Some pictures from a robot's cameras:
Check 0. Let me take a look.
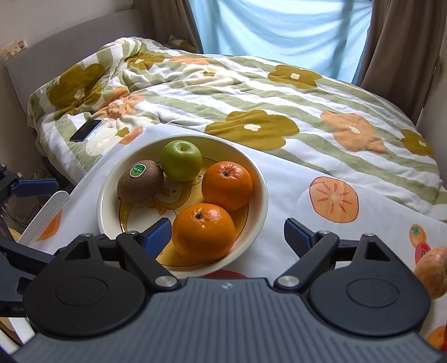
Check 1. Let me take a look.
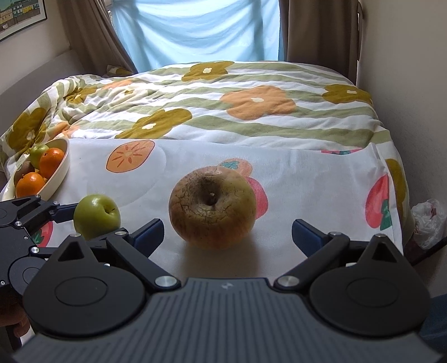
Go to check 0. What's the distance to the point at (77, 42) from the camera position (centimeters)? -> The distance from the camera to the point at (77, 42) is 80.0 cm.
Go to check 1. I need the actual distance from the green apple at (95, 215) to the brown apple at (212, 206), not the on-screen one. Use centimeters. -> Going straight from the green apple at (95, 215) to the brown apple at (212, 206) covers 12.0 cm.
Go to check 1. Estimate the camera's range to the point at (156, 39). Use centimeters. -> The camera is separated from the point at (156, 39) by 132.5 cm.
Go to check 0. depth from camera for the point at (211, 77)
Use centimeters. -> The distance from the camera to the point at (211, 77) comes out to 93.2 cm.
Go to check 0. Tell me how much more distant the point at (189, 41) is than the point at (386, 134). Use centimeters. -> With the point at (386, 134) set to zero depth, the point at (189, 41) sits at 71.0 cm.
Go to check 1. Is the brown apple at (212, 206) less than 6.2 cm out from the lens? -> No.
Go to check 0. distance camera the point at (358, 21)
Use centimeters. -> The camera sees the point at (358, 21) at a depth of 88.8 cm.
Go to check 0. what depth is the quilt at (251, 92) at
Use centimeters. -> Relative to the camera, the quilt at (251, 92) sits at a depth of 87.2 cm.
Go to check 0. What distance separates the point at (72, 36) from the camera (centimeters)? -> Relative to the camera, the point at (72, 36) sits at a depth of 75.1 cm.
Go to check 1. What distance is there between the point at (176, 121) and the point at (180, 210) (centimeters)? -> The direct distance between the point at (176, 121) and the point at (180, 210) works out to 59.6 cm.
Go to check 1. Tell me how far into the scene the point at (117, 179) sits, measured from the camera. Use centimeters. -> From the lens, the point at (117, 179) is about 26.7 cm away.
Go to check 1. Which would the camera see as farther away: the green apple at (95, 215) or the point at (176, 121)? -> Of the two, the green apple at (95, 215) and the point at (176, 121), the farther is the point at (176, 121).
